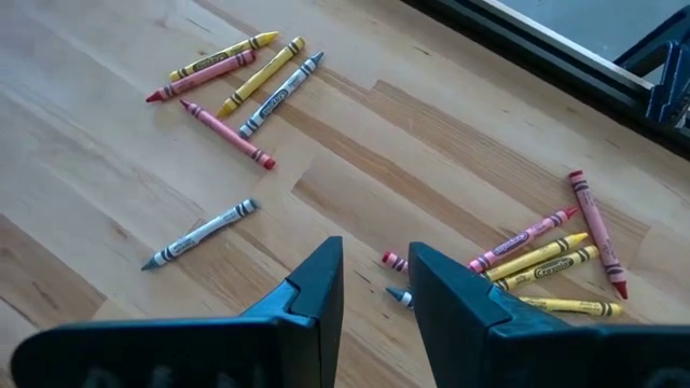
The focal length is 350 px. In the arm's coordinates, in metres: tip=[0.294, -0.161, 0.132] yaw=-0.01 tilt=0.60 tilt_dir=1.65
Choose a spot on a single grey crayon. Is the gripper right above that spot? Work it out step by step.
Single grey crayon: at (199, 235)
Spot straight below the gripper: (378, 267)
Error right in the image ~ -0.126 m
Error up in the image ~ 0.021 m
Image right, in the arm's axes = (cos(yaw), sin(yaw)) = (cos(-0.01), sin(-0.01)) = (1.000, -0.010)
Image up, in the arm's axes = (-sin(yaw), cos(yaw)) = (0.010, 1.000)
Move = error right * image right + error up * image up = -0.126 * (1.000, -0.010) + 0.021 * (0.010, 1.000) = (-0.126, 0.022) m
Goal = tip + move = (0.294, -0.161) + (-0.126, 0.022) = (0.168, -0.139) m
Distance to move = sqrt((-0.126)**2 + 0.022**2) = 0.128 m
Lined up (within 0.02 m)? 0.128 >= 0.02, so no
